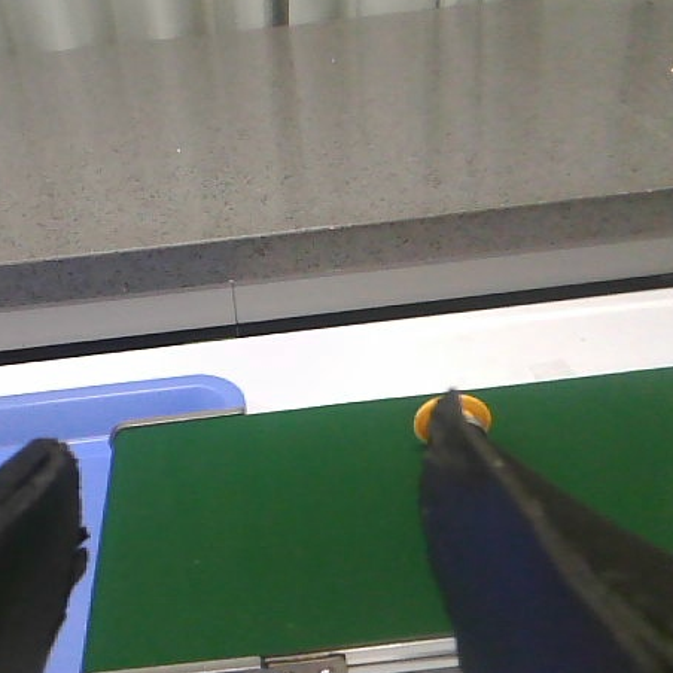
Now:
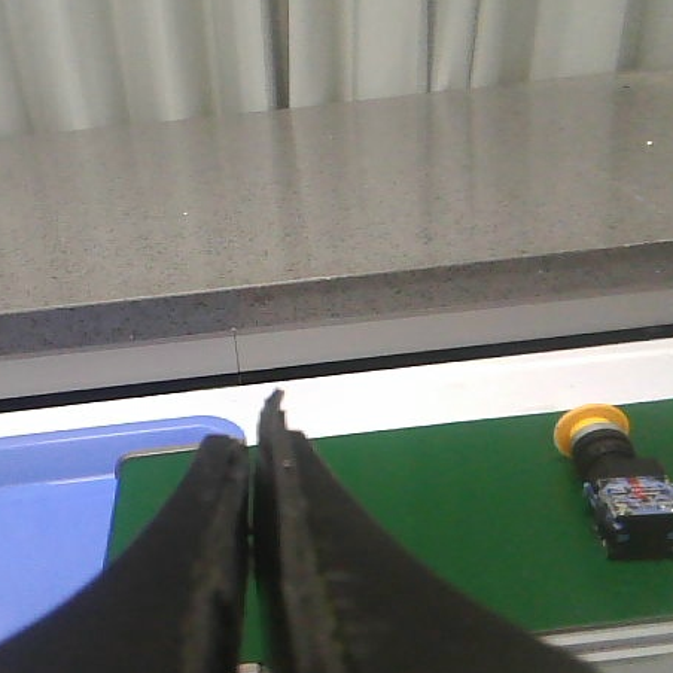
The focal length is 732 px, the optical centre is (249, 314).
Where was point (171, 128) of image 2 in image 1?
[162, 49]
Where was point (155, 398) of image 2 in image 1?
[152, 352]
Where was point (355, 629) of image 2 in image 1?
on the gripper
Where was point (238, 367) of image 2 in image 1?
[238, 318]
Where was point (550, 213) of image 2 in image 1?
[567, 152]
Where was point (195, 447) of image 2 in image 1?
[189, 418]
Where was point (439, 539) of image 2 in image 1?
hidden
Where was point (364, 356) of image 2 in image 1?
[367, 307]
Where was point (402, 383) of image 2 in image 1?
[407, 335]
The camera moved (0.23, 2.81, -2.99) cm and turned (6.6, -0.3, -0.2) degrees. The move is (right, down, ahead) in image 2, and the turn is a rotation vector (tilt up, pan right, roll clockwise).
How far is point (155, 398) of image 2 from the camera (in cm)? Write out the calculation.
Same point in image 1: (152, 352)
Lens distortion: small
Corrected for the turn = (152, 352) rotated by (-6.6, 0.3, 0.2) degrees = (154, 437)
Shift in y = 437 - 398 = 39 px
Pixels from centre = 437 - 314 = 123 px
Depth = (focal length · move down - pixels from centre · move ahead) / shift = (732 · 2.81 - 123 · (-2.99)) / 39 = (2056.92 - (-367.77)) / 39 = 2424.69 / 39 = 62.2 cm
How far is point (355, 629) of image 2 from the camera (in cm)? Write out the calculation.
Same point in image 1: it moves with the camera, so can't triangulate
Estimated depth ≈ 6.2 cm
